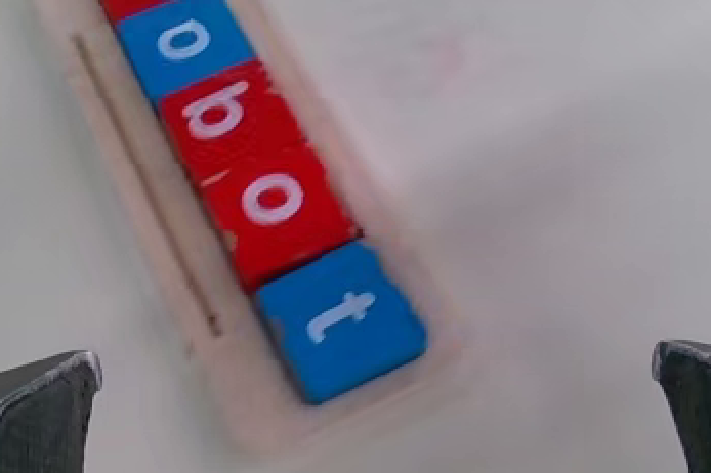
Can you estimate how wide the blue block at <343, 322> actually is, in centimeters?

3.2 cm

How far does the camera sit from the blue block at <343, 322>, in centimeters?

19.0 cm

